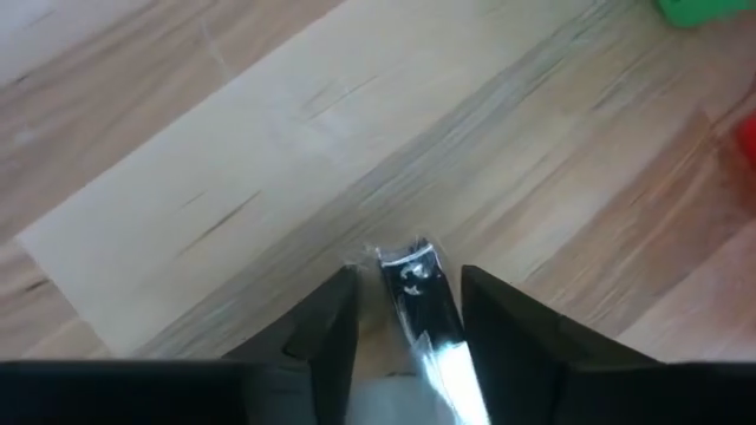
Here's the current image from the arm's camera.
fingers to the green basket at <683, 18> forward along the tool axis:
27 mm
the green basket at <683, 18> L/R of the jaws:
right
